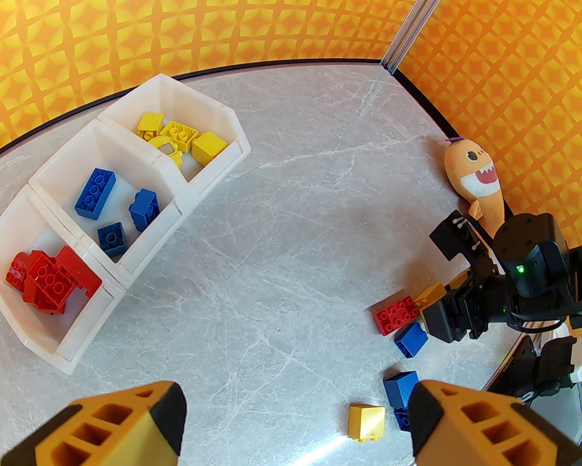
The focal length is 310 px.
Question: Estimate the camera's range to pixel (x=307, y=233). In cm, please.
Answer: 40.0 cm

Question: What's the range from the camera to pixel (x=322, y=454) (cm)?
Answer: 28.7 cm

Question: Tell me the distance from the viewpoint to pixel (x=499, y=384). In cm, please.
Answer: 37.7 cm

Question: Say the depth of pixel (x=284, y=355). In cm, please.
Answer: 32.8 cm

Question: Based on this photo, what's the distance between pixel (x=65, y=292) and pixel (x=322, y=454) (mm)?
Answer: 335 mm

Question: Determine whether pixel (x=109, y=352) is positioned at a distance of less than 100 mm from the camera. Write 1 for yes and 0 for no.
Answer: 0

